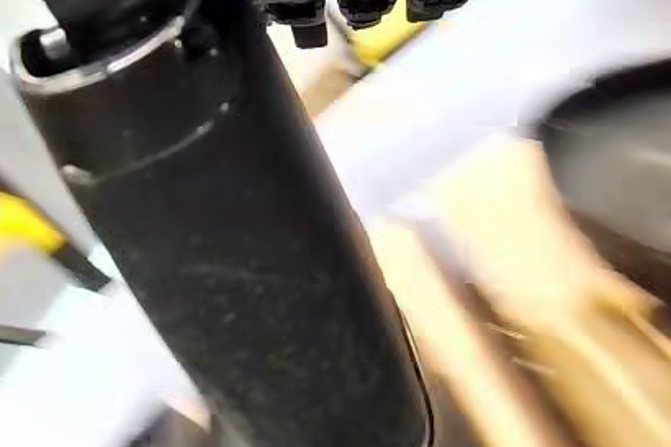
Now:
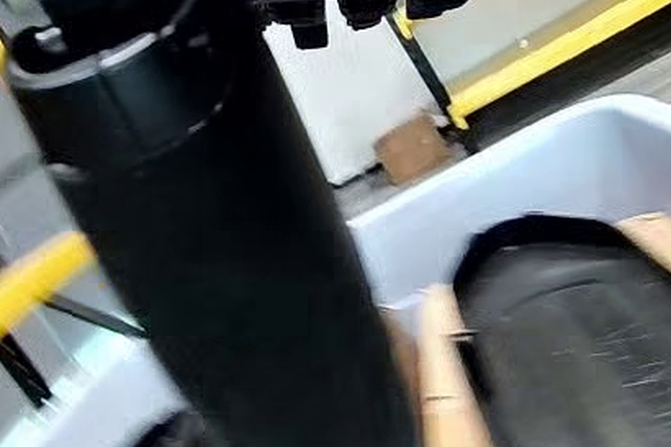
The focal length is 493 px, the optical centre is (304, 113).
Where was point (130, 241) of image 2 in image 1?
on the gripper
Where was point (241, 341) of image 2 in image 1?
on the gripper
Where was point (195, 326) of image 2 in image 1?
on the gripper
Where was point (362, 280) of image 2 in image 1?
on the gripper
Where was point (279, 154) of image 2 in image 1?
on the gripper
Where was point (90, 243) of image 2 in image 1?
on the gripper
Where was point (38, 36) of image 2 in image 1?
on the gripper
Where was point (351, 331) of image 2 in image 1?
on the gripper
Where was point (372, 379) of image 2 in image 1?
on the gripper
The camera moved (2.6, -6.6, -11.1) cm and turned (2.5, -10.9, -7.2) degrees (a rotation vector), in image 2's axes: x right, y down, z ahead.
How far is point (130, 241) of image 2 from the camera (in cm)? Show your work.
Match in image 1: it moves with the camera, so can't triangulate
Estimated depth ≈ 6.2 cm
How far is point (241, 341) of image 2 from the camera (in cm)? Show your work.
Match in image 1: it moves with the camera, so can't triangulate
Estimated depth ≈ 6.7 cm
